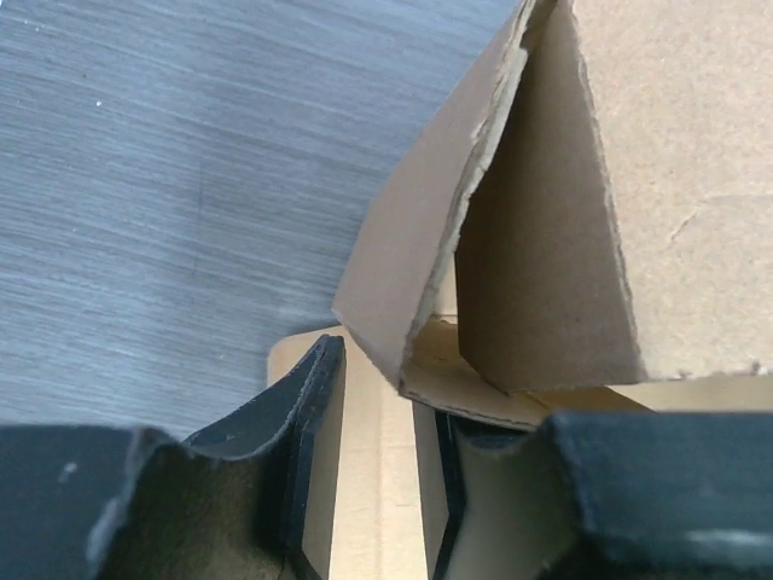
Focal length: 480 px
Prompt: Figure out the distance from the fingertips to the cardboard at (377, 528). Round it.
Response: roughly 0.14 metres

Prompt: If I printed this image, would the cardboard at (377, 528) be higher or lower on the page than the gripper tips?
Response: lower

